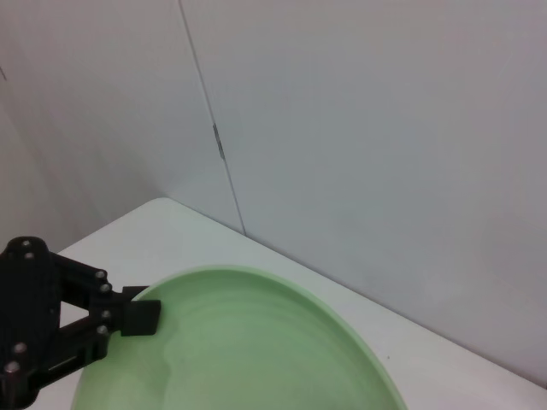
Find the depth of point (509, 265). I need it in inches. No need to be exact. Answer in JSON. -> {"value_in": 16}
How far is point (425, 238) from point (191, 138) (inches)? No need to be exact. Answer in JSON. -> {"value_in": 14}
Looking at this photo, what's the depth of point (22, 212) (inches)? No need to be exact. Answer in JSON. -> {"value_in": 55}
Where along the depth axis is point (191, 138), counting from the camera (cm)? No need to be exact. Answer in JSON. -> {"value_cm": 67}
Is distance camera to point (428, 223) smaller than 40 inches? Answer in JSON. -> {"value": true}
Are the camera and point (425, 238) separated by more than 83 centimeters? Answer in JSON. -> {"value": false}
